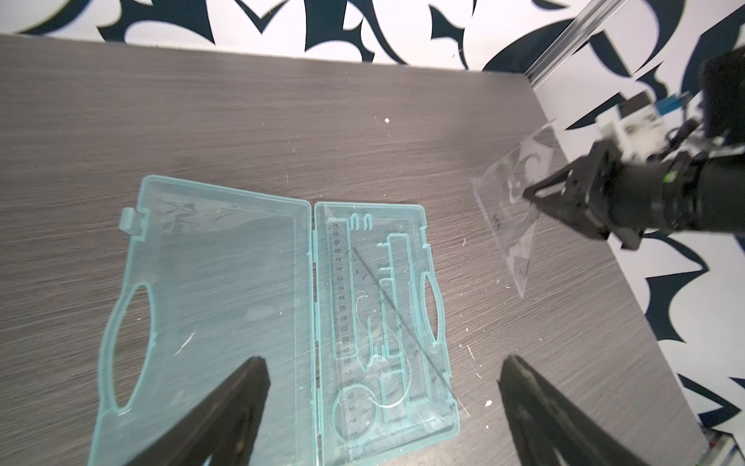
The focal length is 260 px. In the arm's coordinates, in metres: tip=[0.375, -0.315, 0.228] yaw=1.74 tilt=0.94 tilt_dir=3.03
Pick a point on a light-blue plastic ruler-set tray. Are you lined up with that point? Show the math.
Light-blue plastic ruler-set tray: pixel (229, 249)
Where the gripper would land if it went straight down: (308, 358)
Error right in the picture ≈ -0.093 m
Error up in the picture ≈ 0.100 m
Picture right, in the arm's axes = (cos(yaw), sin(yaw)) = (cos(1.74), sin(1.74)) = (-0.168, 0.986)
Picture up, in the arm's axes = (-sin(yaw), cos(yaw)) = (-0.986, -0.168)
Move = error right × picture right + error up × picture up = -0.093 × (-0.168, 0.986) + 0.100 × (-0.986, -0.168) = (-0.083, -0.108) m
Goal = tip + move = (0.375, -0.315) + (-0.083, -0.108) = (0.292, -0.423) m
Length of the move = √((-0.083)² + (-0.108)²) = 0.136 m
Lined up (within 0.02 m)? 0.136 ≥ 0.02, so no
